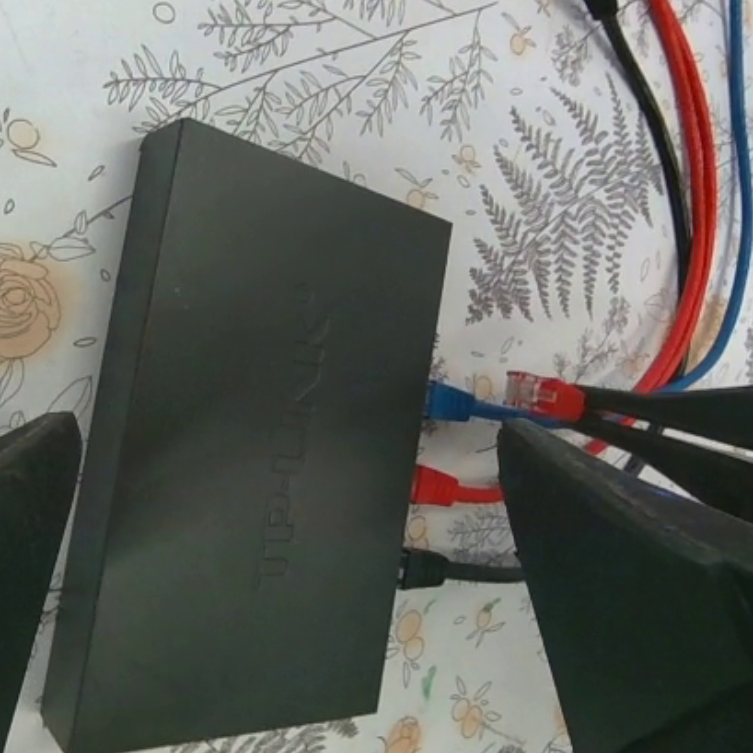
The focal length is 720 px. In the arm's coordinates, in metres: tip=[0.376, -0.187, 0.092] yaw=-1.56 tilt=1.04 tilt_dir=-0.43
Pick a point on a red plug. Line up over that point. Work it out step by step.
Red plug: at (437, 488)
Spot straight below the gripper: (190, 420)
Error right in the picture: about 0.101 m
Error up in the picture: about -0.029 m
Picture right, in the arm's axes = (cos(yaw), sin(yaw)) = (cos(-1.56), sin(-1.56)) = (0.011, -1.000)
Picture up, in the arm's axes = (-sin(yaw), cos(yaw)) = (1.000, 0.011)
Move = error right * picture right + error up * picture up = 0.101 * (0.011, -1.000) + (-0.029) * (1.000, 0.011) = (-0.028, -0.101) m
Target = tip + move = (0.376, -0.187) + (-0.028, -0.101) = (0.348, -0.288) m
Distance to move = sqrt((-0.028)^2 + (-0.101)^2) = 0.105 m
Lined up before the move (within 0.02 m)? 0.105 >= 0.02, so no
